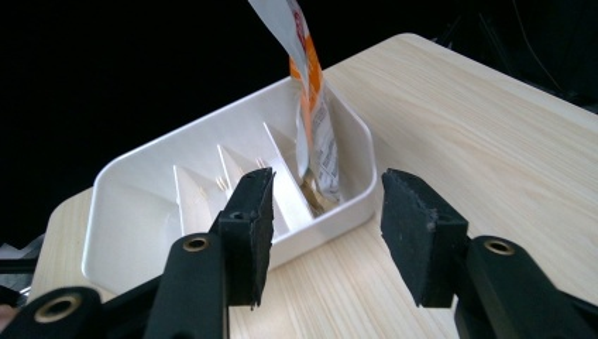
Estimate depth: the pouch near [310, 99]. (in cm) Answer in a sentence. The camera is separated from the pouch near [310, 99] by 24.0 cm.
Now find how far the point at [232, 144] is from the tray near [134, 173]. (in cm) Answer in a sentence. The tray near [134, 173] and the point at [232, 144] sit about 10.2 cm from each other.
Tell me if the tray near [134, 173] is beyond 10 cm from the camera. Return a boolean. true
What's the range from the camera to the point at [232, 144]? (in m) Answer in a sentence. The point at [232, 144] appears at a camera distance of 0.330 m.
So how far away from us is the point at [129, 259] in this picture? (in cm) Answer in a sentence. The distance from the camera to the point at [129, 259] is 26.7 cm.
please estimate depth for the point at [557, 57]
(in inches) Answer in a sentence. The camera sees the point at [557, 57] at a depth of 40.1 in.
